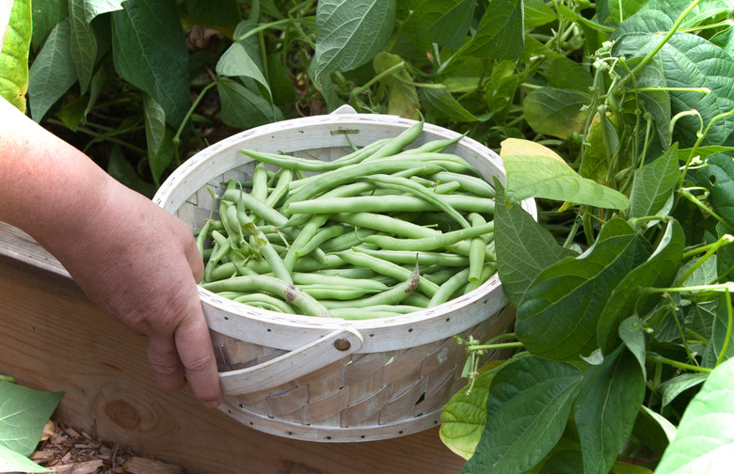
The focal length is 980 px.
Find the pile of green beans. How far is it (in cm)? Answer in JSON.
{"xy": [351, 232], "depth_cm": 73.0}
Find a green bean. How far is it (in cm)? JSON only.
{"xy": [388, 204], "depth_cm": 72.5}
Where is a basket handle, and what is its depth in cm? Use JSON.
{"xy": [293, 364], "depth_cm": 61.9}
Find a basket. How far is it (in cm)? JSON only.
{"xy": [334, 349], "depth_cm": 61.0}
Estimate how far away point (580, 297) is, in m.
0.521
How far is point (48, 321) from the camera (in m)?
0.810
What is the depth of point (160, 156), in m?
0.866
